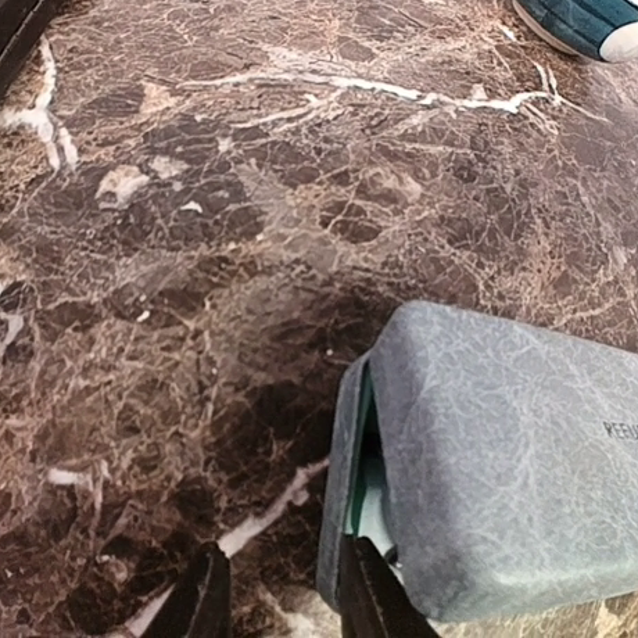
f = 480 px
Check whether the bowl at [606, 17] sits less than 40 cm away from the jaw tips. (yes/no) yes
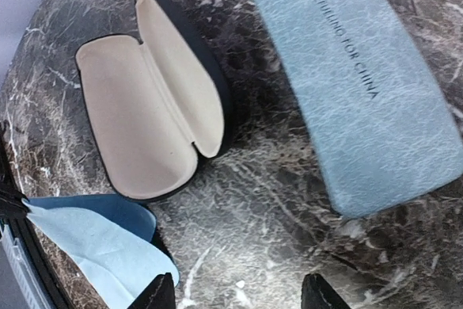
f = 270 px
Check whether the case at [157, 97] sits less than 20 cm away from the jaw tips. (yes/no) yes
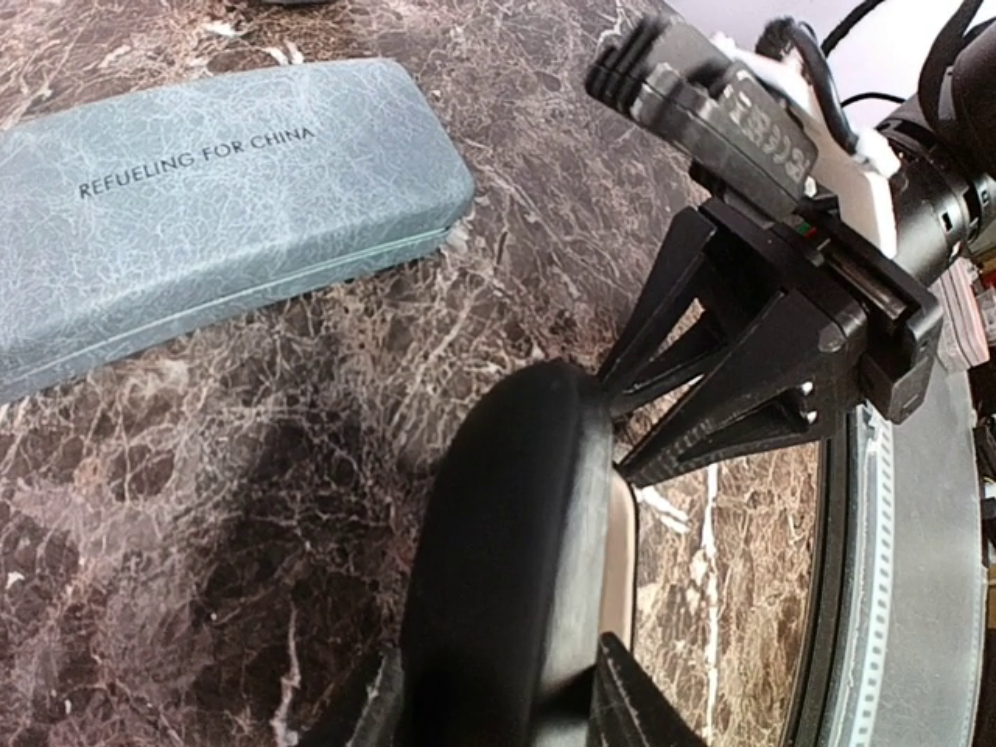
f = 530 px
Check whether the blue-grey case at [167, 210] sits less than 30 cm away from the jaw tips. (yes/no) yes
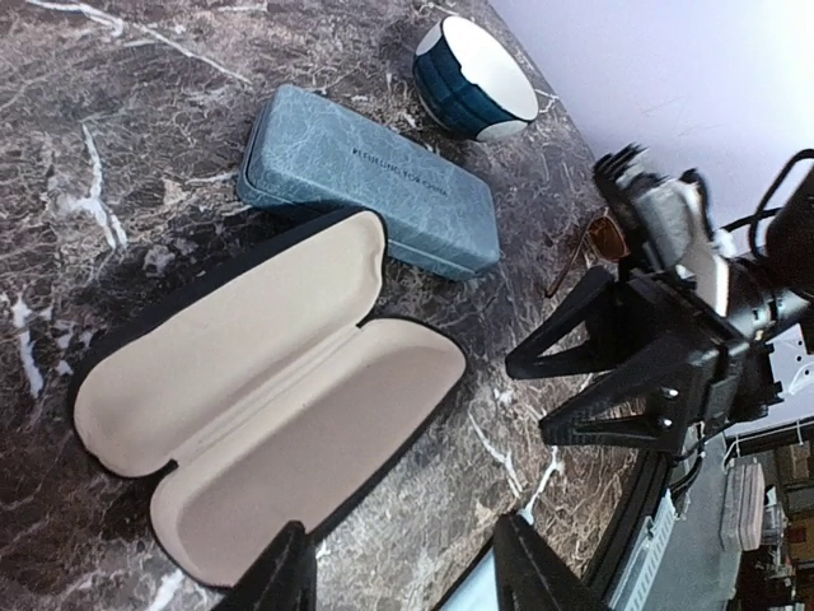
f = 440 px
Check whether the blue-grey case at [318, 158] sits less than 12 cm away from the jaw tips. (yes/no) no
